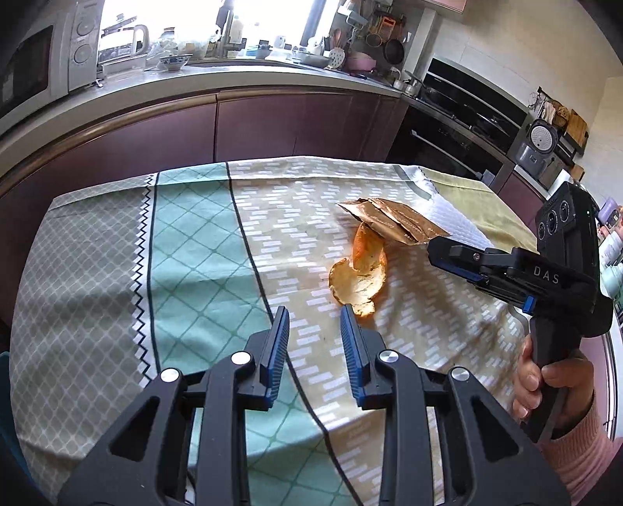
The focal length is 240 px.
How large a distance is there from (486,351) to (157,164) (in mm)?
626

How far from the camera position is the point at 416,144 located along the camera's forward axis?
1.44m

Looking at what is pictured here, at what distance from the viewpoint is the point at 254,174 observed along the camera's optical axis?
0.856ft

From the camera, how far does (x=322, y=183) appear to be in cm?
28.7

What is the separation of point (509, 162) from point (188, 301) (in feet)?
5.82

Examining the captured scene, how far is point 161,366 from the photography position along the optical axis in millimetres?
112

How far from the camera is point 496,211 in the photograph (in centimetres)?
44.0

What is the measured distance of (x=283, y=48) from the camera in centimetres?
96.2

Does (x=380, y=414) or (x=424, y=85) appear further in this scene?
(x=424, y=85)

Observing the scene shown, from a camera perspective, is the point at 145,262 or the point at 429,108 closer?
the point at 145,262

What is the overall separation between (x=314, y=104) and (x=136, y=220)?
0.76 m

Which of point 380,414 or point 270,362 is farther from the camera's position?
point 380,414

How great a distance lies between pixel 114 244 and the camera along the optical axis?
0.504 feet

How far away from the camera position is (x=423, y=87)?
1.36m

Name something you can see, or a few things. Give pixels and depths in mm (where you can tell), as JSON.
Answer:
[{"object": "orange peel", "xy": [360, 274], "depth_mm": 192}, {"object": "crumpled gold wrapper", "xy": [393, 220], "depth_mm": 204}, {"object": "microwave", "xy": [43, 55]}, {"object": "white foam fruit net", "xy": [454, 222]}, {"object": "patterned tablecloth", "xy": [187, 249], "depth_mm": 175}, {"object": "oven", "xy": [460, 117], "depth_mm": 1265}]

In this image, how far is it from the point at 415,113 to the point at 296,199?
1572 millimetres

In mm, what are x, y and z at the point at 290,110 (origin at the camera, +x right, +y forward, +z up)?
(-72, 658, 443)

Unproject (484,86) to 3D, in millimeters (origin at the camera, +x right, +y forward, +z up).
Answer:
(1350, 1173, 1305)
